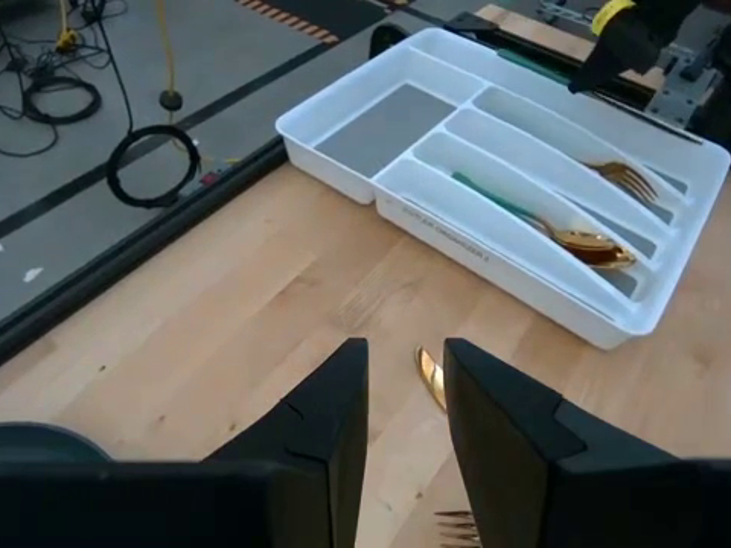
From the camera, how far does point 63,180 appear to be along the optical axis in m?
1.70

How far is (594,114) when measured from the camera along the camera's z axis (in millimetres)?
569

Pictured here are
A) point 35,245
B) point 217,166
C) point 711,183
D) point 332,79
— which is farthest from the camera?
point 332,79

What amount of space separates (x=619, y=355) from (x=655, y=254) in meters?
0.12

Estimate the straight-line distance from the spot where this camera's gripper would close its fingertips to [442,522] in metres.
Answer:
0.26

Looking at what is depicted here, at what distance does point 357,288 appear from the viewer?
441mm

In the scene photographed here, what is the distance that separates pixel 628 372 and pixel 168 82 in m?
2.17

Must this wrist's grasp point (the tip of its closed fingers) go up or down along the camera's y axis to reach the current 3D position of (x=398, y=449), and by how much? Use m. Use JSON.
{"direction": "down", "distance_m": 0.107}

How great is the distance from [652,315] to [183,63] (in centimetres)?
228.3

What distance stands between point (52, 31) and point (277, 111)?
4.010 ft

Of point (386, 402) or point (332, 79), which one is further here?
point (332, 79)

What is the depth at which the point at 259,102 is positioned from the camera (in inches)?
79.67

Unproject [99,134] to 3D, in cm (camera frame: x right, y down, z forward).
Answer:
(-100.4, -52.6, 185.7)

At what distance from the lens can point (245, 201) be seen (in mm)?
497

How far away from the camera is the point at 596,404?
38.7cm

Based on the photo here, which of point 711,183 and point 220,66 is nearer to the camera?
point 711,183

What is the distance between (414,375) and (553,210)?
21.9cm

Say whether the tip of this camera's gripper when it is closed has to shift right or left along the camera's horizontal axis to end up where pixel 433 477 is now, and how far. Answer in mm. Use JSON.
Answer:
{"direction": "right", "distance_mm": 38}

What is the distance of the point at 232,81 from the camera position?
2108 mm

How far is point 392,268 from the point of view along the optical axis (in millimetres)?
458

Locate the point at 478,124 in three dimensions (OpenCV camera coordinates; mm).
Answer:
(126, -166, 549)

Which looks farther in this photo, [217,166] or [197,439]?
[217,166]

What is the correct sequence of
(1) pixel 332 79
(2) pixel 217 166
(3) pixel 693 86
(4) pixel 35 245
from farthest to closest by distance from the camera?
(1) pixel 332 79 > (2) pixel 217 166 > (4) pixel 35 245 > (3) pixel 693 86

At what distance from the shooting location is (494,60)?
60.8cm

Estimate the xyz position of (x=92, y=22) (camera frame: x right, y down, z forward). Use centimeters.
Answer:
(-129.0, -118.9, 231.6)

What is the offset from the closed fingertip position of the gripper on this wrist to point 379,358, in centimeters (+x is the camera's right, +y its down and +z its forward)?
(0.2, 4.8, 29.0)

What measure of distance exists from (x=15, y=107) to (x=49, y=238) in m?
0.77
